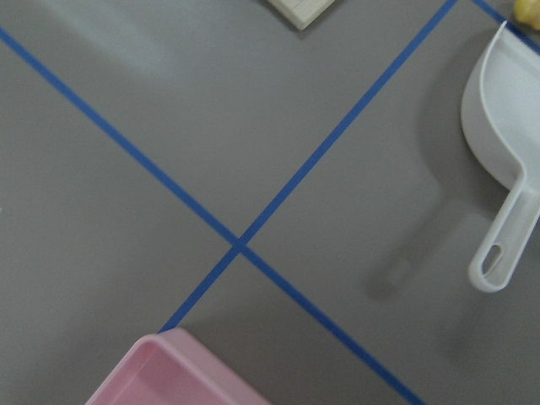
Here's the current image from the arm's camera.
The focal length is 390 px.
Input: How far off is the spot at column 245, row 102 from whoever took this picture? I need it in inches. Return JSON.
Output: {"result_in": 17.2}
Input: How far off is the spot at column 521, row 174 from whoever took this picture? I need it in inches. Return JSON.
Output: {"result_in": 15.2}
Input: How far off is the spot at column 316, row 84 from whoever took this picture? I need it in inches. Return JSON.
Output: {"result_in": 17.5}
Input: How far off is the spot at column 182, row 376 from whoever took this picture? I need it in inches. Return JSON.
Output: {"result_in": 15.4}
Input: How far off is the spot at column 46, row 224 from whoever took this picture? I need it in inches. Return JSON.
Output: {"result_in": 16.2}
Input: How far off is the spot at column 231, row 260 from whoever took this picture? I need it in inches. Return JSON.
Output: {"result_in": 16.2}
